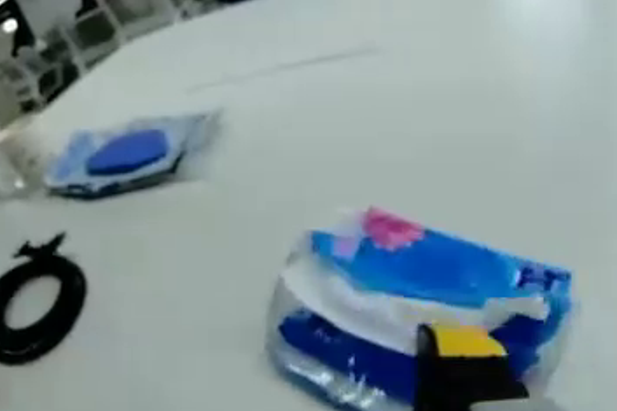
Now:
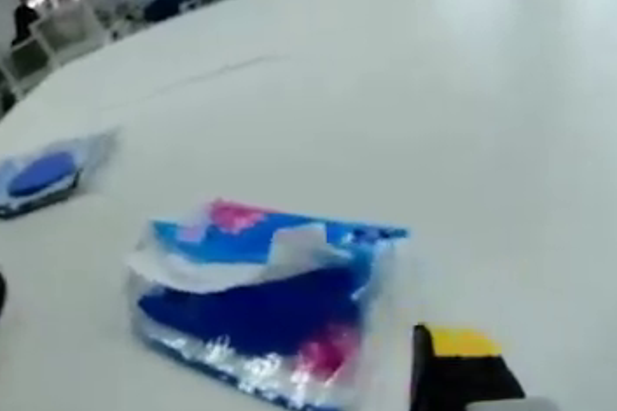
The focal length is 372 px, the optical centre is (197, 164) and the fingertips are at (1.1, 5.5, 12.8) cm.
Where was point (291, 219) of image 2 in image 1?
[450, 242]
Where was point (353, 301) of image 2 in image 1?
[538, 355]
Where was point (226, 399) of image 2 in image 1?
out of view
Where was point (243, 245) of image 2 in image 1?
[408, 270]
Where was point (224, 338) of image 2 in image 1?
[383, 381]
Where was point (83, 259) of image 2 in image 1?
[188, 260]
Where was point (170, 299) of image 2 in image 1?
[318, 327]
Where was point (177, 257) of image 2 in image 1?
[339, 279]
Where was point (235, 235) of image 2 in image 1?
[390, 253]
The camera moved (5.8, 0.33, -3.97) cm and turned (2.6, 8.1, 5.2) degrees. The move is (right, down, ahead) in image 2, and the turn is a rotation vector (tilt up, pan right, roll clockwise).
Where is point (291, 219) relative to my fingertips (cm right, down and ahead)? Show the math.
Same point in image 1: (450, 242)
Lens distortion: too large to triangulate
Estimated depth: about 22.6 cm
Right of the camera = (x - centre x) * depth / focal length = (291 - 197) * 22.6 / 372 = 5.7 cm
Down from the camera = (y - centre y) * depth / focal length = (219 - 164) * 22.6 / 372 = 3.3 cm
From the fingertips = (right, down, depth) - fingertips = (5.7, 3.3, 22.6) - (1.1, 5.5, 12.8) = (4.6, -2.2, 9.8) cm
Would the fingertips close on that exact spot? no
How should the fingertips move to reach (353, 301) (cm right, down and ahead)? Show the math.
Same point in image 1: (538, 355)
Lens distortion: too large to triangulate
Estimated depth: about 14.4 cm
Right of the camera: about 6.8 cm
Down from the camera: about 6.0 cm
From the fingertips = (right, down, depth) - fingertips = (6.8, 6.0, 14.4) - (1.1, 5.5, 12.8) = (5.7, 0.5, 1.6) cm
Would the fingertips close on that exact spot? no
